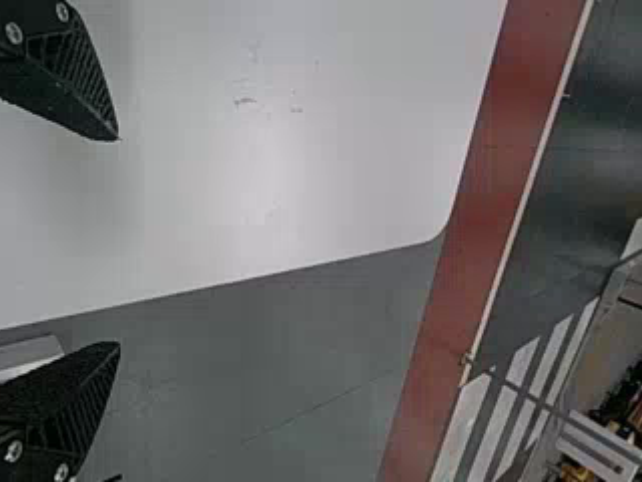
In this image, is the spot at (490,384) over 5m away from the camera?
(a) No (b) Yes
(a)

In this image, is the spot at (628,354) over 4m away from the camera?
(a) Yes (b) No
(a)

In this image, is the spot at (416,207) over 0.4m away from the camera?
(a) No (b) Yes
(b)

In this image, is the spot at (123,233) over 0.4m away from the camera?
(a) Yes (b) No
(b)

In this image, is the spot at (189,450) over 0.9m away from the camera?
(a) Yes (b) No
(a)

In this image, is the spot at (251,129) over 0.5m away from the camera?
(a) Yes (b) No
(b)

